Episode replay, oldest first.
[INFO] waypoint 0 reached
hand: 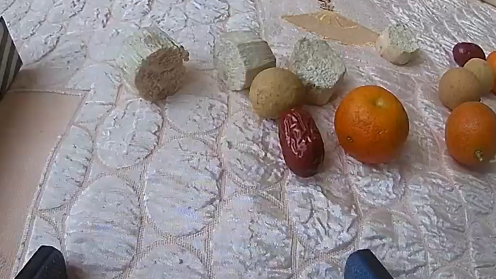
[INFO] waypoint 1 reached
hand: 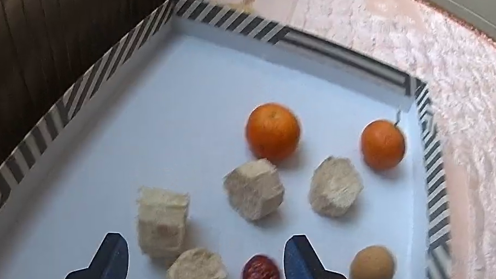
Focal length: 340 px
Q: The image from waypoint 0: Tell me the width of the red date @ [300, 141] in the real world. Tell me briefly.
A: The true width of the red date @ [300, 141] is 17 mm.
